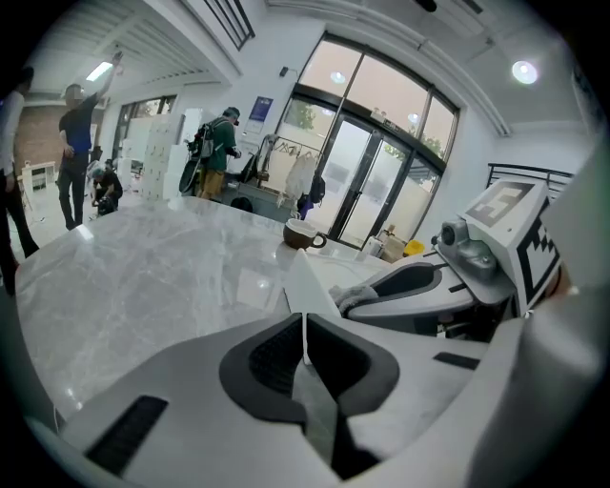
(1) Which is the more distant of the spot at (437, 264) and the spot at (344, 114)?
Solution: The spot at (344, 114)
(2) Given the spot at (258, 231) and the spot at (337, 309), return the one farther from the camera.
Solution: The spot at (258, 231)
(3) Tell me how far into the scene the spot at (325, 209) sits, measured from the camera.
Solution: 2.80 m
(4) How far is the spot at (374, 248) from me, looking through this camera?
Solution: 2.41 m
(5) How far from the spot at (437, 264) is the spot at (337, 309)?
Solution: 0.11 m
(6) Estimate depth: the spot at (418, 182).
Solution: 2.49 m
